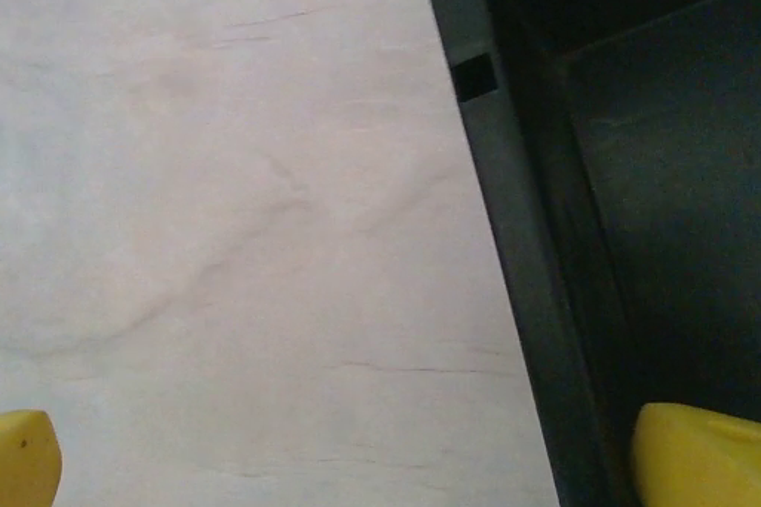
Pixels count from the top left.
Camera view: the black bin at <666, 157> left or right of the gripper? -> right
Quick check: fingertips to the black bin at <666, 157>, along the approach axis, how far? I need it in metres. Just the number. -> 0.076
